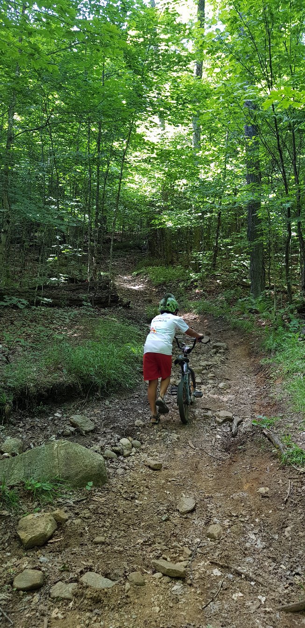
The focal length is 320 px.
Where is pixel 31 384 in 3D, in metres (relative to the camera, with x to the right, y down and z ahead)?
(-1.75, 1.02, 4.68)

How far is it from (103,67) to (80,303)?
21.2ft

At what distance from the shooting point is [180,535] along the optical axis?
2822mm

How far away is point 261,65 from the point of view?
6215 mm

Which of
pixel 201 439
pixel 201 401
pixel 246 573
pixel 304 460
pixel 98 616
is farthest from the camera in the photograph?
pixel 201 401

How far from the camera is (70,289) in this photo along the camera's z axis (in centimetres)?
1020

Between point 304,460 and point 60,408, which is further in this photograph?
point 60,408

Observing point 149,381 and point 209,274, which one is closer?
point 149,381

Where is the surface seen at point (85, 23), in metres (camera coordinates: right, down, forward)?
(-0.91, -3.96, 4.41)

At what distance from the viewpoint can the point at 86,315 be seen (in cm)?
881

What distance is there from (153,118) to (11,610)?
11.6m

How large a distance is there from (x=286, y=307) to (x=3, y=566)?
7513 mm

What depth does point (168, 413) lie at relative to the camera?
5312 mm

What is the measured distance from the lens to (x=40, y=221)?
25.1 feet

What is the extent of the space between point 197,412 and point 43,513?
10.2ft

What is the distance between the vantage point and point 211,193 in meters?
10.4

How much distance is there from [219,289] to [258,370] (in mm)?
6983

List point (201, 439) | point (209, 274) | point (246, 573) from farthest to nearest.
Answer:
1. point (209, 274)
2. point (201, 439)
3. point (246, 573)

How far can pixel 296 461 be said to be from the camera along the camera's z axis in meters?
3.43

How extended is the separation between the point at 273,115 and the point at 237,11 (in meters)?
2.23

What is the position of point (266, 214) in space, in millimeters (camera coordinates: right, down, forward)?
(2849, -2481, 8109)

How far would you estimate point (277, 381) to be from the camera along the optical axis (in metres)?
5.61

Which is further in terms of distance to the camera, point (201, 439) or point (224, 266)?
point (224, 266)
